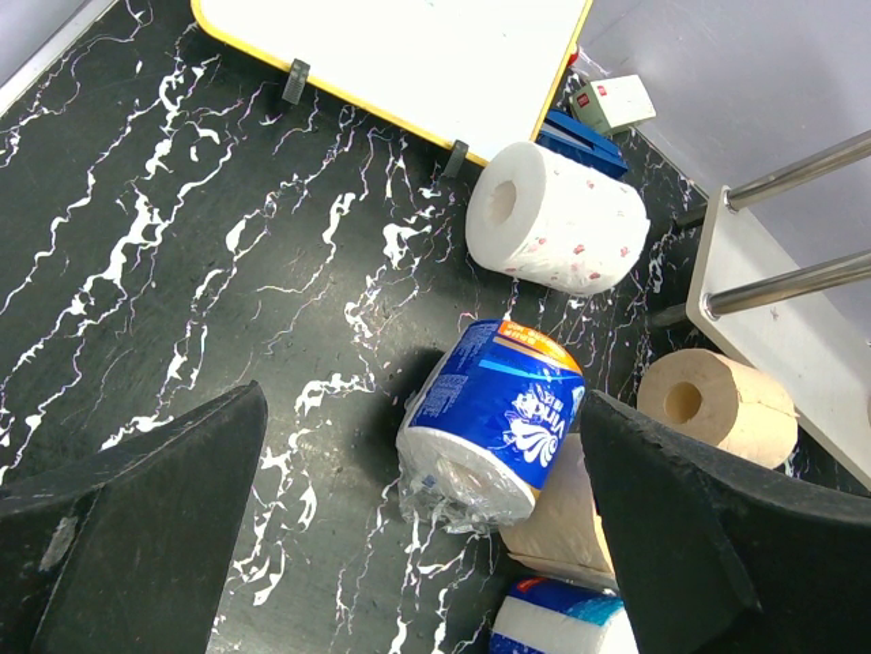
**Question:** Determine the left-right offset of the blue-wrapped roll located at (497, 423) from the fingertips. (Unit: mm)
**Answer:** Right by 46 mm

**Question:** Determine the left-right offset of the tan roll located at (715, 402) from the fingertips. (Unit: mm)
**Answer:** Right by 262 mm

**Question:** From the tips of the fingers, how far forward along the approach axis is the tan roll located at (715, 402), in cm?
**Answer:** 18.0 cm

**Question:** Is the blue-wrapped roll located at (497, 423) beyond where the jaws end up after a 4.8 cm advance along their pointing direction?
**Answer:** Yep

